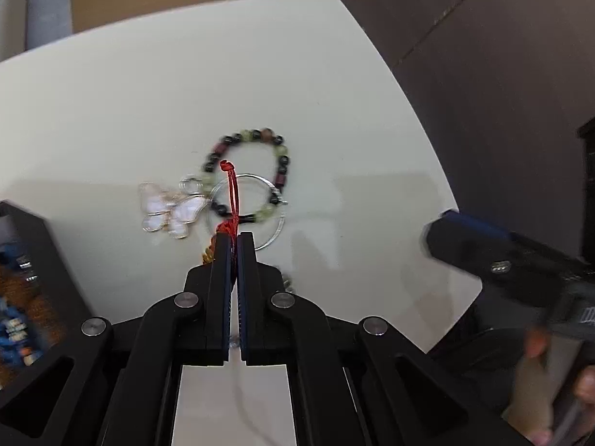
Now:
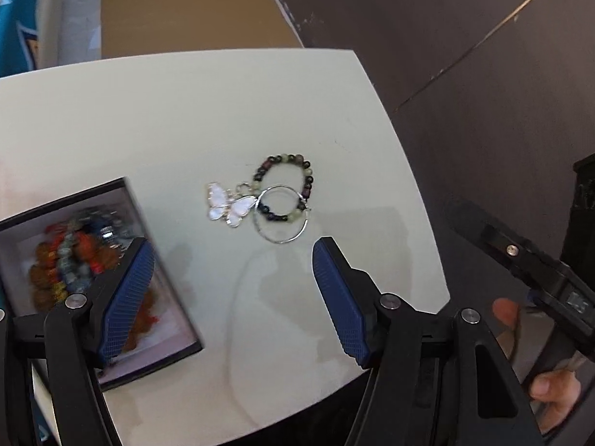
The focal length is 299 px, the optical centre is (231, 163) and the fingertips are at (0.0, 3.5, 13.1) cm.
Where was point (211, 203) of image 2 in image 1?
[147, 210]
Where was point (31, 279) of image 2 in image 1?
out of view
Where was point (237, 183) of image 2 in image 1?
[182, 179]
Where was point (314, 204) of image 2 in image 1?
[292, 196]
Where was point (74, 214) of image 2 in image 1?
out of view
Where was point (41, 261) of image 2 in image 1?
out of view
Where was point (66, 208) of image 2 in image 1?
out of view
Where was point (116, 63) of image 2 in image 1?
[43, 52]
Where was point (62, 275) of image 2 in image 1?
out of view
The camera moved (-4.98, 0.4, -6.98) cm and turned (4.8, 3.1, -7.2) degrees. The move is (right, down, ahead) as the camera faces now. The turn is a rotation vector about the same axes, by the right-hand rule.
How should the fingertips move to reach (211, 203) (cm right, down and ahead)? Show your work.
Same point in image 1: (147, 210)
Lens distortion: small
Without the rotation = (147, 210) rotated by (-4.8, -3.1, 7.2) degrees = (121, 225)
Shift in x = 121 - 211 = -90 px
Pixels from centre = 121 - 231 = -110 px
Depth = (focal length * move right - pixels from centre * move ahead) / shift = (299 * (-4.98) - (-110) * (-6.98)) / (-90) = (-1489.02 - 767.8) / (-90) = -2256.82 / (-90) = 25.1 cm
Right of the camera = (x - centre x) * depth / focal length = (211 - 231) * 25.1 / 299 = -1.7 cm
Down from the camera = (y - centre y) * depth / focal length = (203 - 163) * 25.1 / 299 = 3.4 cm
From the fingertips = (right, down, depth) - fingertips = (-1.7, 3.4, 25.1) - (0.0, 3.5, 13.1) = (-1.7, -0.1, 12.0) cm
Would closing now pinch that exact spot? no
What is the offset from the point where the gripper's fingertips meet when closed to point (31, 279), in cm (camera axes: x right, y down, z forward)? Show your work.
Same point in image 1: out of view, so can't triangulate
Depth by eye ~ 16.2 cm
Right of the camera ~ -13.9 cm
Down from the camera ~ 8.0 cm
From the fingertips = (right, down, depth) - fingertips = (-13.9, 8.0, 16.2) - (0.0, 3.5, 13.1) = (-13.9, 4.5, 3.1) cm
Would closing now pinch that exact spot? no
